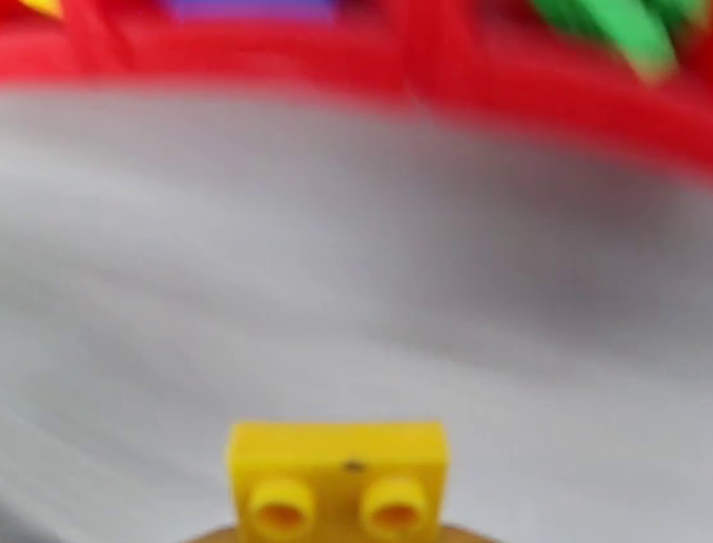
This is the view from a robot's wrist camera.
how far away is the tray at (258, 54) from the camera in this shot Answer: Around 6.3 inches
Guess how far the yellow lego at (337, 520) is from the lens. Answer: Around 2.9 inches
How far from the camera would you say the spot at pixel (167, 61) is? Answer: Around 6.6 inches
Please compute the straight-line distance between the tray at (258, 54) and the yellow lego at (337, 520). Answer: Around 5.4 inches
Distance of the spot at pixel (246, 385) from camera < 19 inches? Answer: Yes
